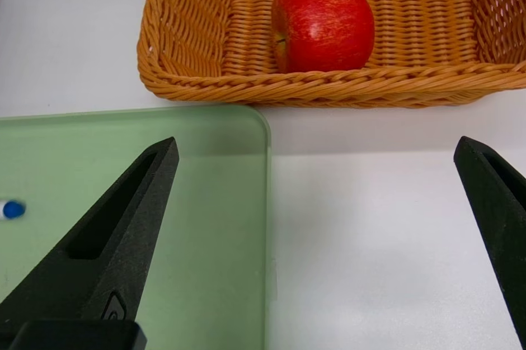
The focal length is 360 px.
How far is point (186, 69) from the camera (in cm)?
28.0
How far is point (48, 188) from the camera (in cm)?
32.1
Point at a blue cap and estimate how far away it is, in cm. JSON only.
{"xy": [14, 209], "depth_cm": 31.2}
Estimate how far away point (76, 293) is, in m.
0.062
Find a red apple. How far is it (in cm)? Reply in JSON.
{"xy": [323, 25], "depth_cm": 24.5}
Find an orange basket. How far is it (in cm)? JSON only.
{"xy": [370, 81], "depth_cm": 22.4}
